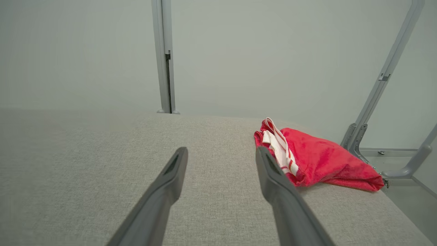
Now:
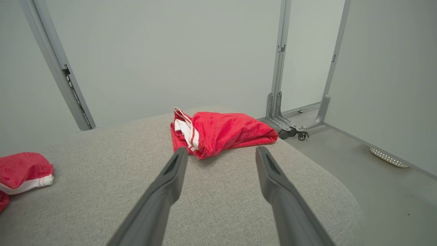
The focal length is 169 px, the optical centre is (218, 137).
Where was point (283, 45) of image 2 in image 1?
[387, 75]
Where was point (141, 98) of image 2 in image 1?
[219, 95]
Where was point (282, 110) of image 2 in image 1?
[361, 145]
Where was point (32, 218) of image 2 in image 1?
[130, 187]
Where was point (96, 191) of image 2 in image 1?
[186, 181]
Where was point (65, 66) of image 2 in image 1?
[168, 52]
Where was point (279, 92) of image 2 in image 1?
[364, 125]
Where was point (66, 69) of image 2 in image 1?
[168, 54]
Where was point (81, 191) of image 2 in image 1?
hidden
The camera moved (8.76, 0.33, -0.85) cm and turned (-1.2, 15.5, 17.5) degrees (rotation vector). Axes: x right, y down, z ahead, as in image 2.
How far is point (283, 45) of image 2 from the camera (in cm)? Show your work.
In image 1: (387, 75)
Lens distortion: too large to triangulate
Estimated depth ≈ 96.0 cm
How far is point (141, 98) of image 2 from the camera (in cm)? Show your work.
In image 1: (219, 95)
Lens distortion: small
Without the rotation = (219, 95) rotated by (1.2, -15.5, -17.5) degrees = (159, 98)
Shift in x = 159 − 141 = 18 px
Pixels from centre = 159 − 218 = -59 px
Depth = (focal length × move right − pixels from centre × move ahead) / shift = (169 × 8.76 − (-59) × (-0.85)) / 18 = (1480.44 − 50.15) / 18 = 1430.29 / 18 = 79.5 cm
